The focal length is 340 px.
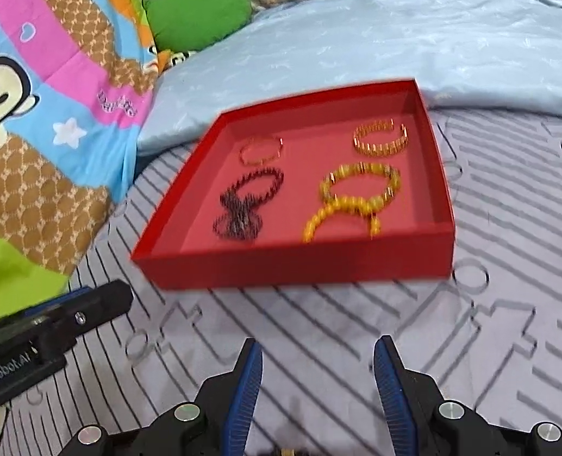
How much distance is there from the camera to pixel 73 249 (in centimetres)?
40.3

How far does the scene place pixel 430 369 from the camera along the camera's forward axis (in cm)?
16.7

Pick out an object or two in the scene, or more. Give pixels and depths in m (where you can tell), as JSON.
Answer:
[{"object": "red tray", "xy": [300, 261], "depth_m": 0.216}, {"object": "striped bed cover", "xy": [560, 335], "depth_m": 0.144}, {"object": "dark red bead strand", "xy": [245, 204]}, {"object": "gold cuff", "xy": [380, 138], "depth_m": 0.342}, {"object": "thin gold bangle", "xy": [262, 151]}]

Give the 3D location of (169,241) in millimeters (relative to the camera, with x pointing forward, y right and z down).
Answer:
(304, -105, 11)

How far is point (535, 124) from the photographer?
0.287m

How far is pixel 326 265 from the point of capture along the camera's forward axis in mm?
213

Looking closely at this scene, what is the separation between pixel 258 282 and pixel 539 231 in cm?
21.9

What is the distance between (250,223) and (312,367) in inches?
5.90

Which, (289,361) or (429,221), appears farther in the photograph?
(429,221)

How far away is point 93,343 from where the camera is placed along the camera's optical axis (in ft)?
0.901

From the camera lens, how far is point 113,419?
21.1cm

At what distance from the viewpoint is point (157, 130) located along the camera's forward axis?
49.2 cm

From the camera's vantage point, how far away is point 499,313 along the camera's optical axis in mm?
173

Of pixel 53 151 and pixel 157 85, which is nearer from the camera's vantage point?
pixel 53 151

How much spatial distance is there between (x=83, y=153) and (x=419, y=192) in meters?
0.507

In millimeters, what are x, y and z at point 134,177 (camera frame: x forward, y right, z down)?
(530, -248, -89)

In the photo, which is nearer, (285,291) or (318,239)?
(318,239)

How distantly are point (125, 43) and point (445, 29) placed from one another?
0.706m
